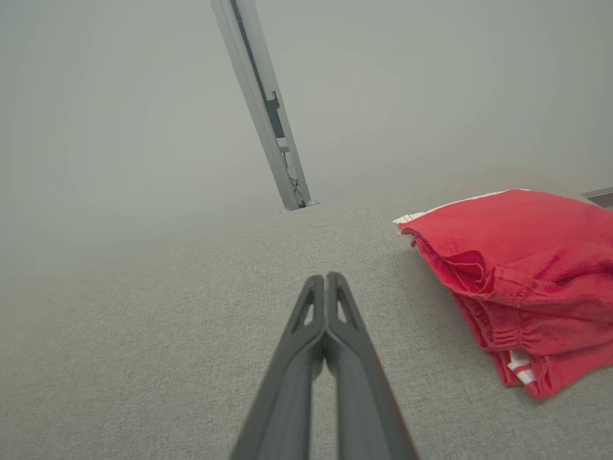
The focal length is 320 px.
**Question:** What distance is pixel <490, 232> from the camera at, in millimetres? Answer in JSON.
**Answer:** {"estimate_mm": 231}

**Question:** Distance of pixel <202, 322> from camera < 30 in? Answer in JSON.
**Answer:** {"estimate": true}

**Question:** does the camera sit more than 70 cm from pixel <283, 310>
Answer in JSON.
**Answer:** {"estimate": false}

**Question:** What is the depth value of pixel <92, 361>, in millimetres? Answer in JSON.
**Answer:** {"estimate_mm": 313}

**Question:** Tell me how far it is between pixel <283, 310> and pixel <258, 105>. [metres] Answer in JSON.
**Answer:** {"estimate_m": 0.552}

